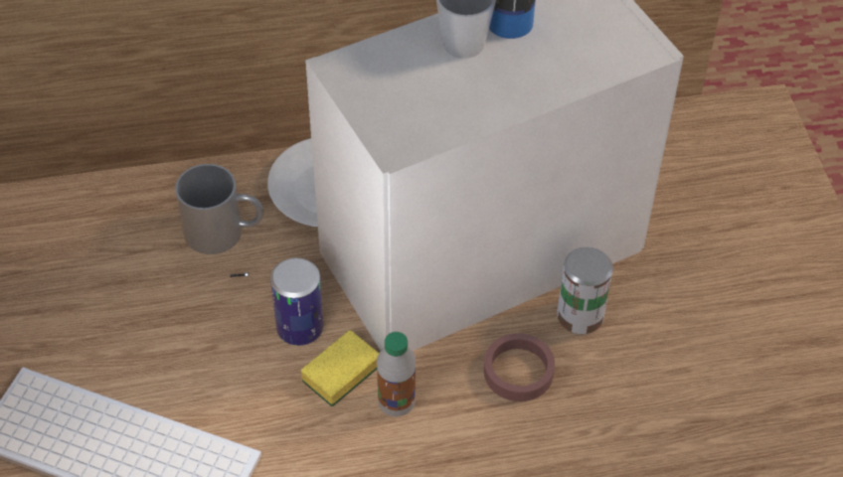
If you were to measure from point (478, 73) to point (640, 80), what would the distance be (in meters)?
0.203

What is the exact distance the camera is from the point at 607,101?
182.5 cm

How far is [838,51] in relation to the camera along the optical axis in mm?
3607

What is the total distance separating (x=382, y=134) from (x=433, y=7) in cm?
80.9

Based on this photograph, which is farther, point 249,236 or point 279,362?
point 249,236

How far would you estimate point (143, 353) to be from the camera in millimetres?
2023

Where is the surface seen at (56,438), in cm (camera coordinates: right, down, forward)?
(-47.9, 26.3, 192.1)

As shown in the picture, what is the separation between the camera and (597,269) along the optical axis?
1967 millimetres

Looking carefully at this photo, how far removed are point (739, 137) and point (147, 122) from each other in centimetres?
103.4

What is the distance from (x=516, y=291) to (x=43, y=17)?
0.921 m

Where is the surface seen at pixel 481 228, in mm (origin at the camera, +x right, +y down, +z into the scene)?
(78, -13, 1891)

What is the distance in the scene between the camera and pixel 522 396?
1969mm

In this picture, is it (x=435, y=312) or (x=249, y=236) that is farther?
(x=249, y=236)

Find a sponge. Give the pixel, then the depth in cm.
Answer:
(340, 368), 197.6 cm

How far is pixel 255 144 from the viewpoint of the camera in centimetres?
269.8

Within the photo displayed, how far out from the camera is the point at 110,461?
1898 mm

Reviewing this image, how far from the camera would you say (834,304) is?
2.086m

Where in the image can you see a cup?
(464,25)

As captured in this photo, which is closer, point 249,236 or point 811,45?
point 249,236
